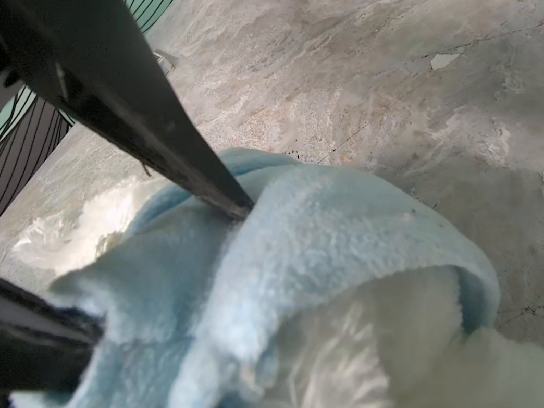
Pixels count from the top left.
farther from camera: the point at 241,209 or the point at 367,258?
Answer: The point at 241,209
Work out which of the point at 260,45 and the point at 306,137 is closer to the camera.
Answer: The point at 306,137
The point at 359,242 vs the point at 52,190, which is nearer the lens?
Answer: The point at 359,242
I'd like the distance from the camera to the point at 330,206. (in millimeters) A rough figure will do.
Answer: 75 mm
Report the point-to-point distance between the point at 241,209 and the point at 260,45. (in millimeters) A rough figure will do.
Answer: 343 mm
How far is the point at 367,258 to the point at 306,137 (millimeters)? A rough figure will do.
Answer: 232 mm
Any idea how far the point at 359,242 is from the point at 330,206 (millimeters)? A rough figure will do.
Answer: 11 mm
